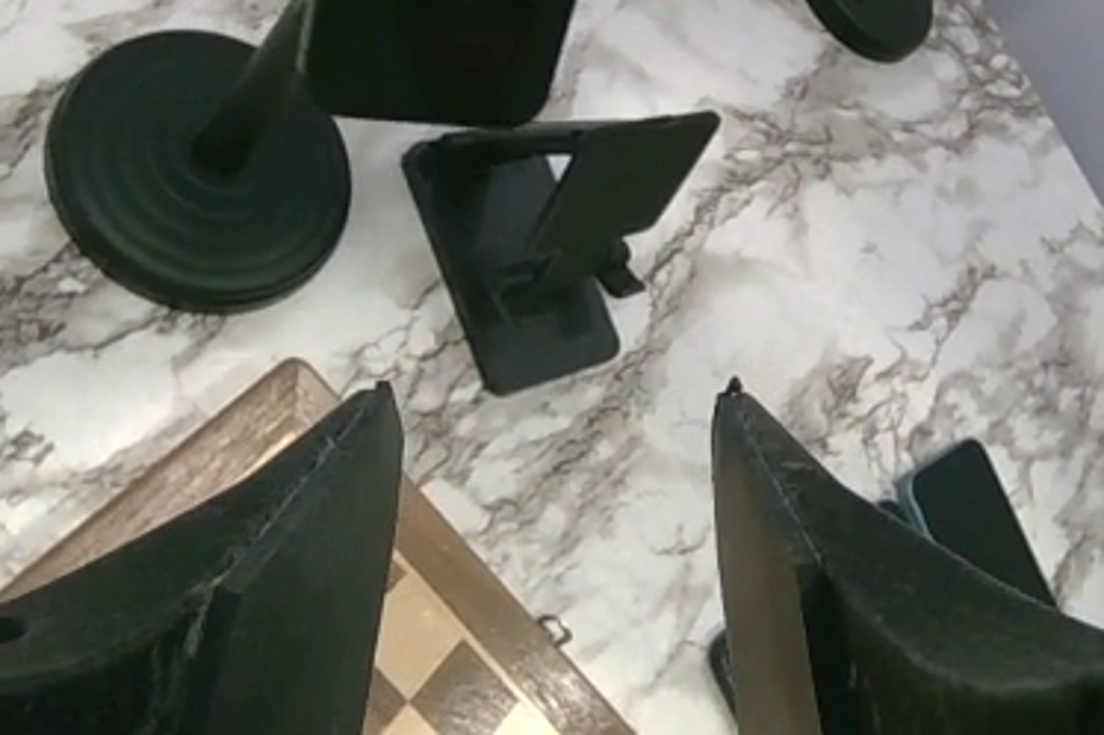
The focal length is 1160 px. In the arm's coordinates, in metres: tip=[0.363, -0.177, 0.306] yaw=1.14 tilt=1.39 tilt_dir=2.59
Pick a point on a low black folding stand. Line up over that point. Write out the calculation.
Low black folding stand: pixel (500, 181)
Where the gripper would land: (101, 688)
Offset right in the picture ≈ 0.122 m
Offset up in the picture ≈ 0.220 m
Picture right, in the arm's axes = (cos(yaw), sin(yaw)) = (cos(1.14), sin(1.14)) = (0.418, 0.909)
Picture up, in the arm's axes = (-sin(yaw), cos(yaw)) = (-0.909, 0.418)
Move = offset right * picture right + offset up * picture up = 0.122 * (0.418, 0.909) + 0.220 * (-0.909, 0.418) = (-0.149, 0.203) m
Target = tip + move = (0.363, -0.177) + (-0.149, 0.203) = (0.214, 0.026) m
Distance to move = sqrt((-0.149)^2 + 0.203^2) = 0.252 m
Lined up to begin with (within 0.02 m)? 0.252 >= 0.02, so no
